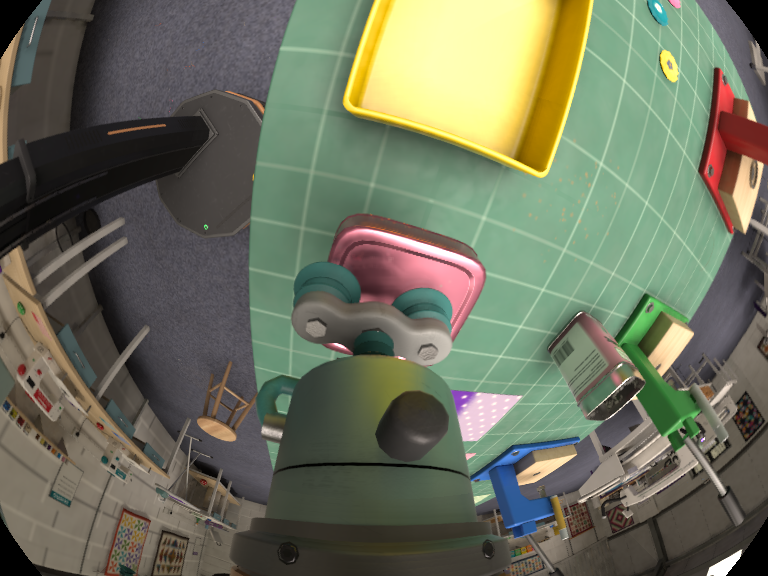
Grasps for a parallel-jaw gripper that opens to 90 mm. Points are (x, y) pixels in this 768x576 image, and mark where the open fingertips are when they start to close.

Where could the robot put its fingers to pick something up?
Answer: [[656, 36], [675, 96]]

